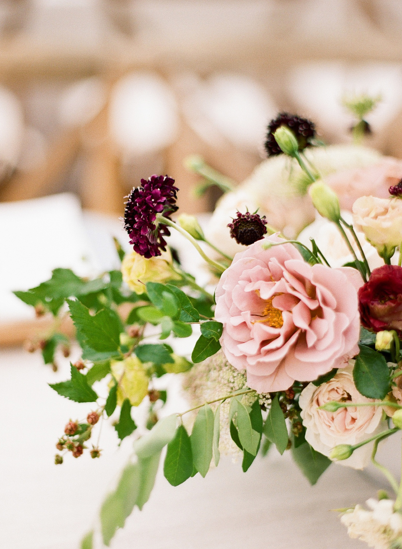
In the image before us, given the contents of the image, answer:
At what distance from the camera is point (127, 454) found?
2.33 feet

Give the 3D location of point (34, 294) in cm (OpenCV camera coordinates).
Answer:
(-17, 2, 61)

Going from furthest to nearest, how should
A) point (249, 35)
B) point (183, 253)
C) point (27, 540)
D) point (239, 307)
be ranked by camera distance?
point (249, 35)
point (183, 253)
point (27, 540)
point (239, 307)

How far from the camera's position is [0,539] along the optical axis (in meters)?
0.58

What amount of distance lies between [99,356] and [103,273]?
0.13 metres

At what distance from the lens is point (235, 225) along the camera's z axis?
49 cm

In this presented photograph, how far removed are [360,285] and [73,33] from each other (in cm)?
282

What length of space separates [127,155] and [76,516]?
2.62 m

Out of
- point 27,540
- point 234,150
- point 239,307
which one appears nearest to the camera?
point 239,307

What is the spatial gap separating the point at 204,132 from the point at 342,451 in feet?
5.06

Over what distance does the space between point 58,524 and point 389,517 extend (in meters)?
0.37

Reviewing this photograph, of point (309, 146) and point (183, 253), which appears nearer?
point (309, 146)

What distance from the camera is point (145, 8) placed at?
2845 millimetres

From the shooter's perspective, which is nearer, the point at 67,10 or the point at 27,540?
the point at 27,540

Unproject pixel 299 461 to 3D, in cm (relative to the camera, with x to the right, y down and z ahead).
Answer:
(9, 18, 56)

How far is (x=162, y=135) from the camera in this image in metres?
3.17

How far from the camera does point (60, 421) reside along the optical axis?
76 centimetres

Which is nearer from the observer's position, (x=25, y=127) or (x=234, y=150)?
(x=234, y=150)

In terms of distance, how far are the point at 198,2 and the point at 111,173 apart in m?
1.40

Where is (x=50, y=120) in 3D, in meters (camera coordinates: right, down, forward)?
(-0.85, -0.86, 3.35)

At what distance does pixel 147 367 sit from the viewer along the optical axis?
594mm

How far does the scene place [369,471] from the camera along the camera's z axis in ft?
1.98

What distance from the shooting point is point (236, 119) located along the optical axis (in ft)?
10.3
